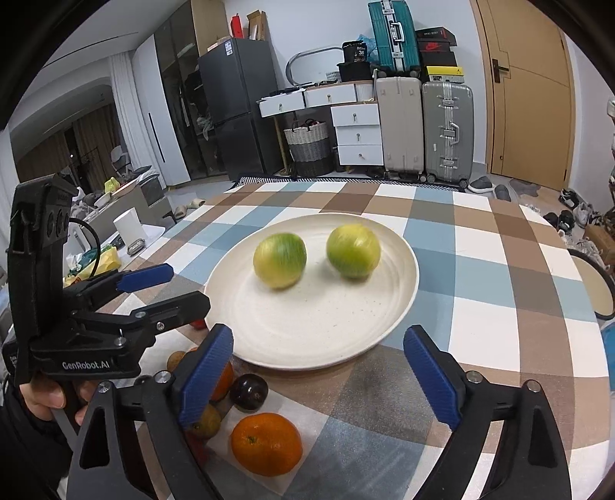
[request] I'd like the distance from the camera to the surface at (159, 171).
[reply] 3.02 m
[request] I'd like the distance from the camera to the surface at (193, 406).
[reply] 0.06 m
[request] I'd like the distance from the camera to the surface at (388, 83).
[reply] 1.29 m
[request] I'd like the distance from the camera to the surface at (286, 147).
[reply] 2.22 m
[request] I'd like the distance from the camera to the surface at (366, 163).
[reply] 1.84 m
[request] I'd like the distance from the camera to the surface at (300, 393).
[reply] 0.16 m
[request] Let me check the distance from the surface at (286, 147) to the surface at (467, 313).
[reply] 2.44 m
